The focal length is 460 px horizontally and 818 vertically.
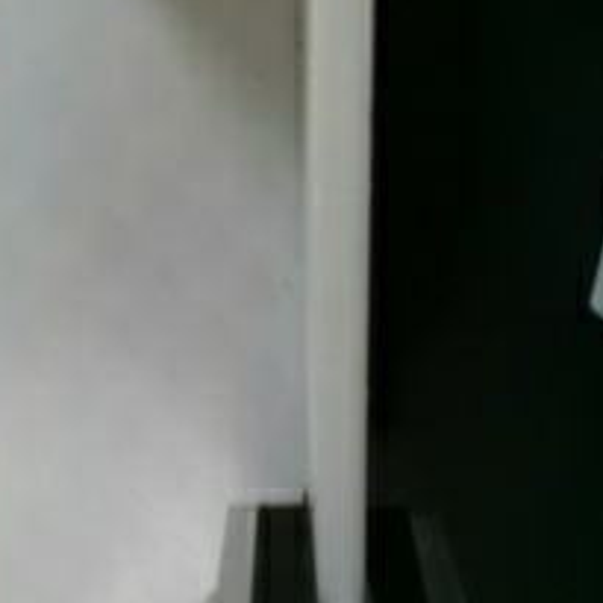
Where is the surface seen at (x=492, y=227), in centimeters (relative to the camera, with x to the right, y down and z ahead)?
(4.0, -0.9, 9.8)

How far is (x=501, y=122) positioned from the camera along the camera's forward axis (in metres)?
0.095

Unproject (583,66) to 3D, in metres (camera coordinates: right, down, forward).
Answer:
(0.057, -0.027, 0.094)

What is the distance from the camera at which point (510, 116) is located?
9.5 cm

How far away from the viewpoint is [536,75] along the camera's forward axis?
9.4 cm

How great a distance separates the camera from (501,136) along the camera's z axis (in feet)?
0.313

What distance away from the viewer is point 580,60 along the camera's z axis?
0.094 m

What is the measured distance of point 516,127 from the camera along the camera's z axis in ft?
0.313

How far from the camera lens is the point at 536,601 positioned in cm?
11.4

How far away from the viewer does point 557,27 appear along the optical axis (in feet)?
0.304

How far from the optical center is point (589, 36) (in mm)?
93

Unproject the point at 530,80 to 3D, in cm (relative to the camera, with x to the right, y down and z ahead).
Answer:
(4.6, -2.5, 9.4)
